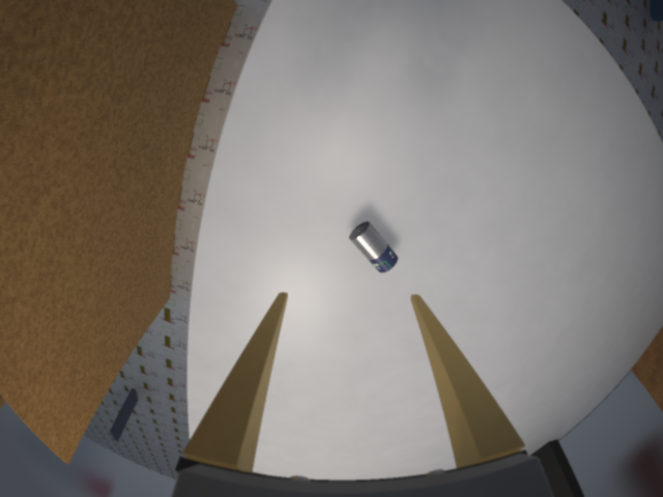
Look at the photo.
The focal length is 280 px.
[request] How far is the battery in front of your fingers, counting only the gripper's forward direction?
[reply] 108 mm.
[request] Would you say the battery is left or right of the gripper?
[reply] Right.
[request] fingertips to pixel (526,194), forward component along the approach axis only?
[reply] 139 mm.
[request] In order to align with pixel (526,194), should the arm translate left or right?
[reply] Right.
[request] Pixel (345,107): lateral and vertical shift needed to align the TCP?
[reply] 0 mm to the left / 113 mm up.
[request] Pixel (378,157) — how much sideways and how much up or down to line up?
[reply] 32 mm to the right / 65 mm up.
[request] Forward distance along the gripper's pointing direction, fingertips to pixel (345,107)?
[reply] 131 mm.
